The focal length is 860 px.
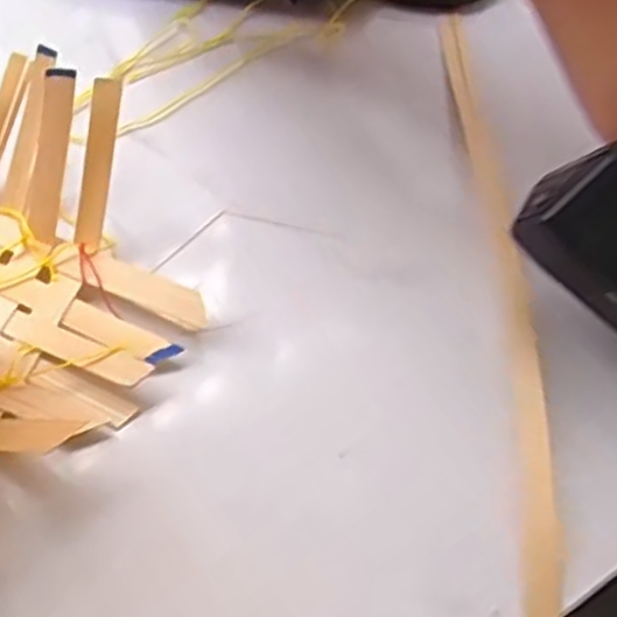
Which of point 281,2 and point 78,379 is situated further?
point 281,2

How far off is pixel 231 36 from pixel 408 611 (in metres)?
0.210

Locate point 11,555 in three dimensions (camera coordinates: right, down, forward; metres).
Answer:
(-0.073, 0.061, 0.205)

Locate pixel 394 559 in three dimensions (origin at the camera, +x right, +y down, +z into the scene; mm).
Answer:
(21, 63, 223)

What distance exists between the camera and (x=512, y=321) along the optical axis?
0.256 metres

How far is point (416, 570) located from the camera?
0.222 meters

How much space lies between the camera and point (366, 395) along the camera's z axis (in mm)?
248

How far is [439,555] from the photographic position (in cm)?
22.5

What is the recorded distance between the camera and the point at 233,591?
0.690 ft

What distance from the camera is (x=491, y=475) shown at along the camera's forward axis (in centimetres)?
23.7

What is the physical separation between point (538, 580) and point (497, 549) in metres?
0.012

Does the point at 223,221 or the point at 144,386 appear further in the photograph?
the point at 223,221

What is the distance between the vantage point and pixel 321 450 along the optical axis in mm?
236

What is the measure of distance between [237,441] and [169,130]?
4.65 inches

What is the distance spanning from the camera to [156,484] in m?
0.221

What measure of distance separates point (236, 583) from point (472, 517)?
0.064m

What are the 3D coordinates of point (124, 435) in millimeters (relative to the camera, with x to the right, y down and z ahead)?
(-50, 34, 228)

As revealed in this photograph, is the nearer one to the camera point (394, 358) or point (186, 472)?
point (186, 472)

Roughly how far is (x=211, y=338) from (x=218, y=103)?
0.098m

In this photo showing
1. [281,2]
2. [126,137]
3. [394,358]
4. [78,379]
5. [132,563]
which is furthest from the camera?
[281,2]

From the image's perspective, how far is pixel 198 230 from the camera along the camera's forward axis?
0.889 feet

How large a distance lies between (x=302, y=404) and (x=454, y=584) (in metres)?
0.060

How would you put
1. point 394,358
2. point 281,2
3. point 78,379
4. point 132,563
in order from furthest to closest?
point 281,2 → point 394,358 → point 78,379 → point 132,563
